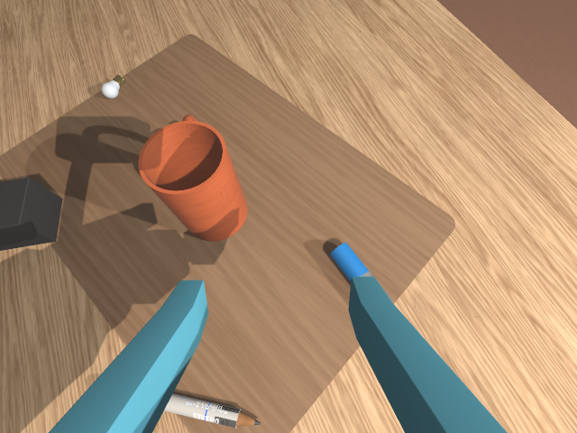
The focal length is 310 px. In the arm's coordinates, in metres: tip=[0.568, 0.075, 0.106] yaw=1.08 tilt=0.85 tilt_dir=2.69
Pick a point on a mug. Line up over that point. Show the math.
Mug: pixel (188, 167)
Where the gripper would land if lowered straight down: (291, 329)
Offset right in the image ≈ -0.099 m
Offset up in the image ≈ 0.156 m
Image right, in the arm's axes = (cos(yaw), sin(yaw)) = (cos(1.08), sin(1.08)) = (0.471, 0.882)
Image up, in the arm's axes = (-sin(yaw), cos(yaw)) = (-0.882, 0.471)
Move = offset right × image right + offset up × image up = -0.099 × (0.471, 0.882) + 0.156 × (-0.882, 0.471) = (-0.184, -0.014) m
New position = tip + move = (0.568, 0.075) + (-0.184, -0.014) = (0.384, 0.061) m
Distance to move = √((-0.184)² + (-0.014)²) = 0.185 m
Lined up to begin with (within 0.02 m)? 0.185 ≥ 0.02, so no
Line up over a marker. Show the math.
Marker: pixel (209, 411)
Where the gripper would land if lowered straight down: (291, 329)
Offset right in the image ≈ -0.069 m
Offset up in the image ≈ -0.063 m
Image right, in the arm's axes = (cos(yaw), sin(yaw)) = (cos(1.08), sin(1.08)) = (0.471, 0.882)
Image up, in the arm's axes = (-sin(yaw), cos(yaw)) = (-0.882, 0.471)
Move = offset right × image right + offset up × image up = -0.069 × (0.471, 0.882) + (-0.063) × (-0.882, 0.471) = (0.023, -0.091) m
New position = tip + move = (0.568, 0.075) + (0.023, -0.091) = (0.591, -0.016) m
Distance to move = √(0.023² + (-0.091)²) = 0.094 m
Lined up to begin with (within 0.02 m)? 0.094 ≥ 0.02, so no
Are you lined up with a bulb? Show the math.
Bulb: pixel (113, 87)
Where the gripper would land if lowered straight down: (291, 329)
Offset right in the image ≈ -0.229 m
Offset up in the image ≈ 0.310 m
Image right, in the arm's axes = (cos(yaw), sin(yaw)) = (cos(1.08), sin(1.08)) = (0.471, 0.882)
Image up, in the arm's axes = (-sin(yaw), cos(yaw)) = (-0.882, 0.471)
Move = offset right × image right + offset up × image up = -0.229 × (0.471, 0.882) + 0.310 × (-0.882, 0.471) = (-0.381, -0.056) m
New position = tip + move = (0.568, 0.075) + (-0.381, -0.056) = (0.187, 0.019) m
Distance to move = √((-0.381)² + (-0.056)²) = 0.385 m
Lined up (within 0.02 m)? 0.385 ≥ 0.02, so no
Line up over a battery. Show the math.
Battery: pixel (350, 262)
Where the gripper would land if lowered straight down: (291, 329)
Offset right in the image ≈ 0.059 m
Offset up in the image ≈ 0.058 m
Image right, in the arm's axes = (cos(yaw), sin(yaw)) = (cos(1.08), sin(1.08)) = (0.471, 0.882)
Image up, in the arm's axes = (-sin(yaw), cos(yaw)) = (-0.882, 0.471)
Move = offset right × image right + offset up × image up = 0.059 × (0.471, 0.882) + 0.058 × (-0.882, 0.471) = (-0.023, 0.079) m
New position = tip + move = (0.568, 0.075) + (-0.023, 0.079) = (0.545, 0.154) m
Distance to move = √((-0.023)² + 0.079²) = 0.082 m
Lined up to begin with (within 0.02 m)? 0.082 ≥ 0.02, so no
